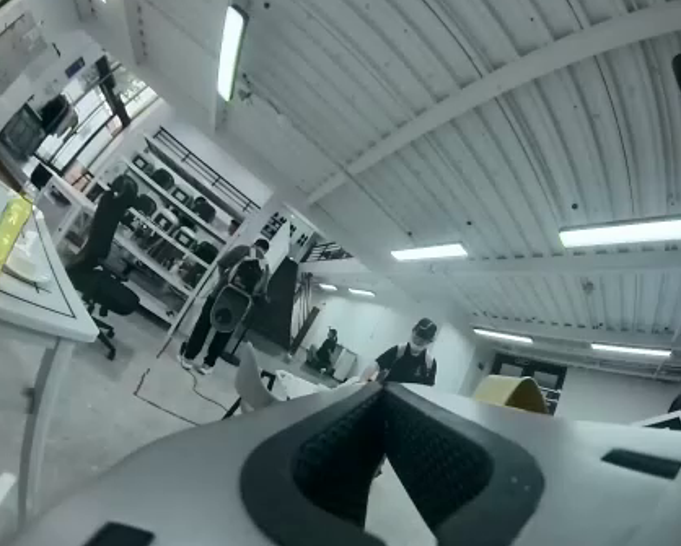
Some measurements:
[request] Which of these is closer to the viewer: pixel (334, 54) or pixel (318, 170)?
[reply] pixel (334, 54)
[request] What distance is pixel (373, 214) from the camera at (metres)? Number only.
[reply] 3.71
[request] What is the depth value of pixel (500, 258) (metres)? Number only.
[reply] 2.83
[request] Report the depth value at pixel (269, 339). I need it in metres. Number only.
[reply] 6.19
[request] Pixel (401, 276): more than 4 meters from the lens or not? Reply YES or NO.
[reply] YES.
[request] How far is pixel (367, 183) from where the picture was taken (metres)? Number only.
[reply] 3.12
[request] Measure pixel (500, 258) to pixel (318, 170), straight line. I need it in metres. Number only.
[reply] 2.85
